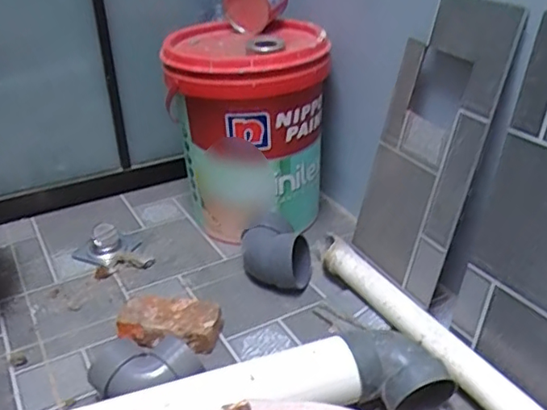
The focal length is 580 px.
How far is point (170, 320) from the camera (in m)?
0.91
